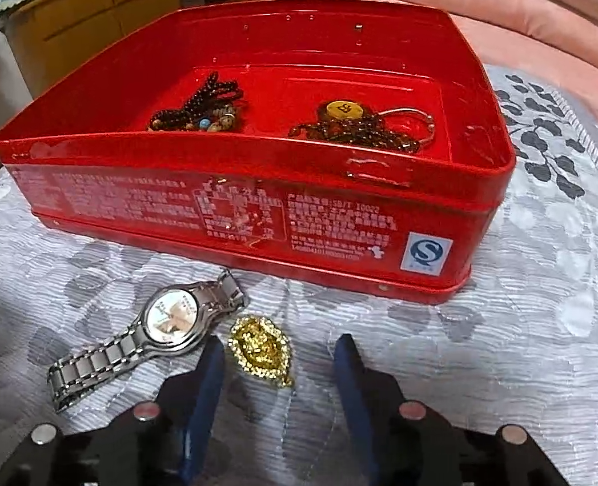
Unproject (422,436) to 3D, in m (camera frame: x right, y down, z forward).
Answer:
(0.028, 0.042, 0.066)

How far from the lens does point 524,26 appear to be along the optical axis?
568mm

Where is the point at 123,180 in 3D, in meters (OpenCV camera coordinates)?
(-0.069, -0.025, 0.124)

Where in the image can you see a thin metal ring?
[416,121]

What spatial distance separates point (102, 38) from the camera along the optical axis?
1177mm

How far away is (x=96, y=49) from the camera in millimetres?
1180

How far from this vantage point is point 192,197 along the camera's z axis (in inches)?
4.82

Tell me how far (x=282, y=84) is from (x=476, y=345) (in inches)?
9.47

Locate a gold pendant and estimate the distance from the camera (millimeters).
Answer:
[260, 350], 120 millimeters

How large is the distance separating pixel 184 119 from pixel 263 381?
17.5cm

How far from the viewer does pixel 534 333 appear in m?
0.119

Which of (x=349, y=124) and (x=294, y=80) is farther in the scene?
(x=294, y=80)

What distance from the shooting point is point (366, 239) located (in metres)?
0.115

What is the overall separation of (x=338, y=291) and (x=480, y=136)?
90 mm

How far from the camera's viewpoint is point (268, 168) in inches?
4.07

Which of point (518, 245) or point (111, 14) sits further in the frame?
point (111, 14)

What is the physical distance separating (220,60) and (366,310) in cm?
28.3

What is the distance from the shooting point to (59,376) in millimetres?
109

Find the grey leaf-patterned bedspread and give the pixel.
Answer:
[565,344]

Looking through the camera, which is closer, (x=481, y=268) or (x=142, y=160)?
(x=142, y=160)
